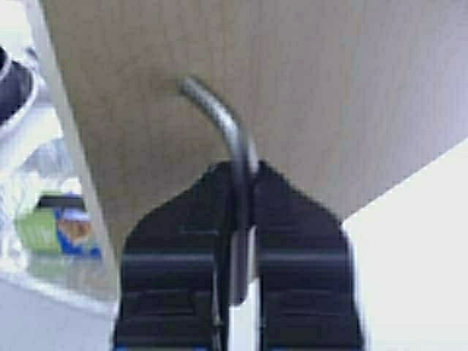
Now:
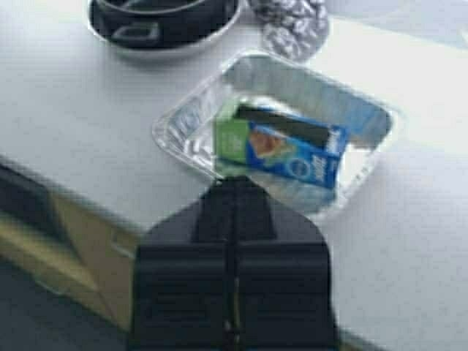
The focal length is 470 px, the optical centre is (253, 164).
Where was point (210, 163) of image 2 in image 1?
[21, 266]
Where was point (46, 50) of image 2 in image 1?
out of view
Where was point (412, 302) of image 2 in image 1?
out of view
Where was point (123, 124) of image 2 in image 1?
out of view
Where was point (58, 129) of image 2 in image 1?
out of view
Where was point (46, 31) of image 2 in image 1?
out of view
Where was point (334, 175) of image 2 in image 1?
hidden
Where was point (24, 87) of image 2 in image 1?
out of view
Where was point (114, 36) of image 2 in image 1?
out of view
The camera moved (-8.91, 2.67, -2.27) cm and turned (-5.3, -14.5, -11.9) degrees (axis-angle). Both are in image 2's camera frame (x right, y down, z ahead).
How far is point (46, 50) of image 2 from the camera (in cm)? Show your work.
In image 1: out of view, so can't triangulate
Depth ~ 83.6 cm
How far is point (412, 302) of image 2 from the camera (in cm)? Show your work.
In image 1: out of view, so can't triangulate
Depth ~ 54.9 cm
